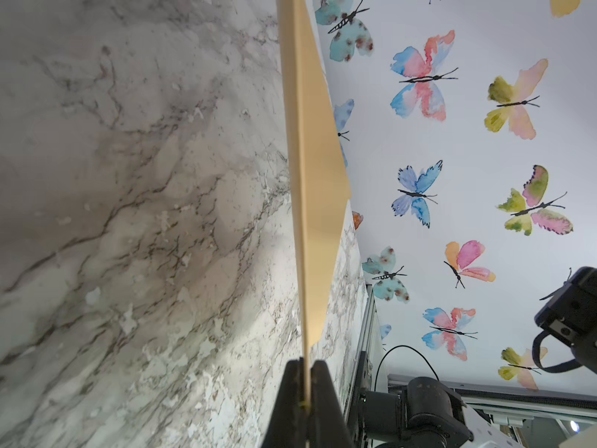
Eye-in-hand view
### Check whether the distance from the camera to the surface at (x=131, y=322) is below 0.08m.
no

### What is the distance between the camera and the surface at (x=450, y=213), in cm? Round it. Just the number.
57

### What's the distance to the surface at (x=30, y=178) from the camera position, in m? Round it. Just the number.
0.09

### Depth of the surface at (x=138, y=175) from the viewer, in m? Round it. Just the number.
0.13

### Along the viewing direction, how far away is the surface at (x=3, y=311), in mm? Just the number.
83

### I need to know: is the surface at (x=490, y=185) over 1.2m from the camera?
no

